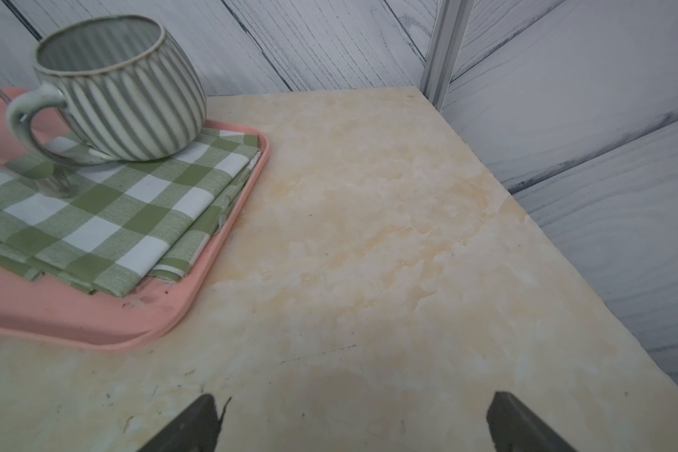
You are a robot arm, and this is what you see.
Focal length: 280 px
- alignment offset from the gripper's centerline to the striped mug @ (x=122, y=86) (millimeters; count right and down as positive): (-177, -86)
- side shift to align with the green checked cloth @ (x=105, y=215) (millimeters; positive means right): -182
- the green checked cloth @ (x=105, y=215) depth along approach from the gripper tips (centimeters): 12.1
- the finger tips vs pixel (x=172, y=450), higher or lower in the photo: higher
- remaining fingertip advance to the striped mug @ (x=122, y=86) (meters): 0.167
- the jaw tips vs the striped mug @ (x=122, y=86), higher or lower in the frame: lower
